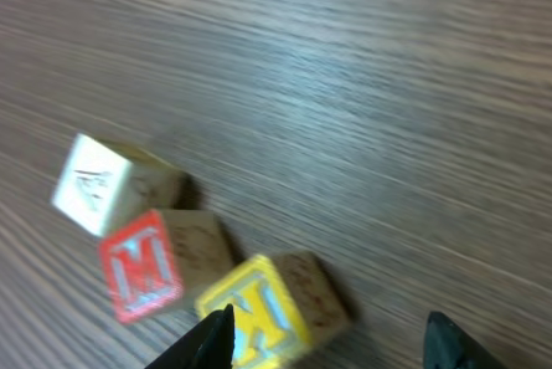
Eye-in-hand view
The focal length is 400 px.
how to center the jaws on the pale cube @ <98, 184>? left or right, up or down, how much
Move 0.083 m to the left and 0.011 m up to align with the pale cube @ <98, 184>.
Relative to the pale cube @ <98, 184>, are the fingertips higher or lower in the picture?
In the picture, the fingertips appear lower than the pale cube @ <98, 184>.
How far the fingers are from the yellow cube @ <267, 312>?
0.025 m from the fingertips.
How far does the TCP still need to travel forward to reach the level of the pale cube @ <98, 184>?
0.059 m forward.
